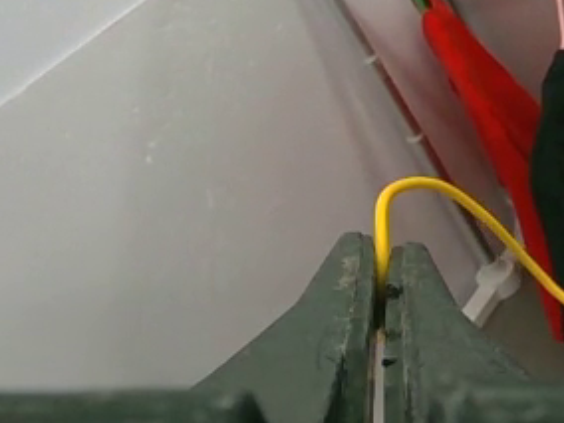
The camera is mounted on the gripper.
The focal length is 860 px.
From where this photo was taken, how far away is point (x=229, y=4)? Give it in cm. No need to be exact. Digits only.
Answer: 90
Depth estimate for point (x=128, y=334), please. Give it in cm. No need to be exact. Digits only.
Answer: 84
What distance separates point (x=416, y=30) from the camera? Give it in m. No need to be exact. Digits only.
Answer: 1.06
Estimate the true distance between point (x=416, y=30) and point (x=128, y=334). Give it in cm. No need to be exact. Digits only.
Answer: 51
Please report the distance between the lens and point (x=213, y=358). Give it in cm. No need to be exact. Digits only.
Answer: 89
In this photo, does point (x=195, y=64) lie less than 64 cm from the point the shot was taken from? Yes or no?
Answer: no
